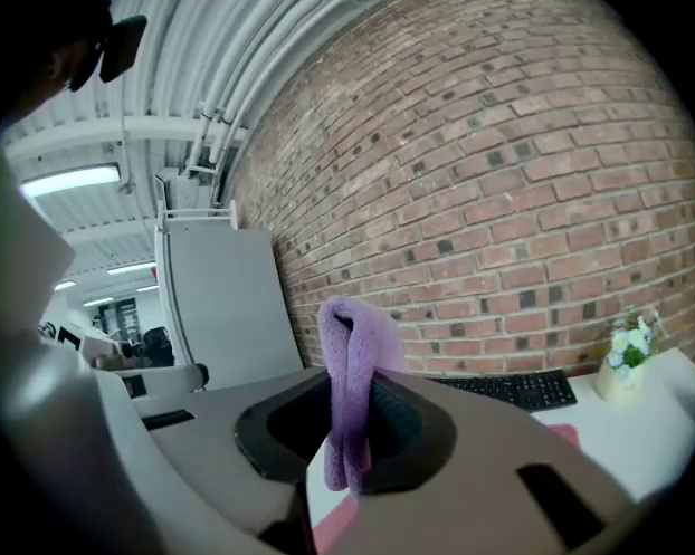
Query: Compute the depth of point column 210, row 219 in camera coordinates. Measure in inches. A rough figure will do. Write numbers in words.
Result: forty-four inches
Query: Quick sanity check: point column 339, row 174 more than 10 inches out from the camera? Reply YES or NO.
Result: YES
Query: How far from the camera would you say point column 445, row 210 is? Measure in inches. A rough figure will do. Write numbers in words.
Result: fifteen inches
Query: At what distance from the camera does point column 216, row 350 appear? Measure in inches. A rough figure will do. Write numbers in words.
Result: twenty-two inches
Query: Do you think point column 424, row 136 or point column 298, row 259 is closer to the camera?
Result: point column 424, row 136
Query: Depth reading at point column 421, row 402? Measure in inches. A rough figure will do. Write numbers in words.
Result: two inches
Query: Please determine how far apart point column 298, row 259 and point column 339, row 174 are. Measure in inches. A rough figure will do. Write numbers in words.
Result: seventeen inches
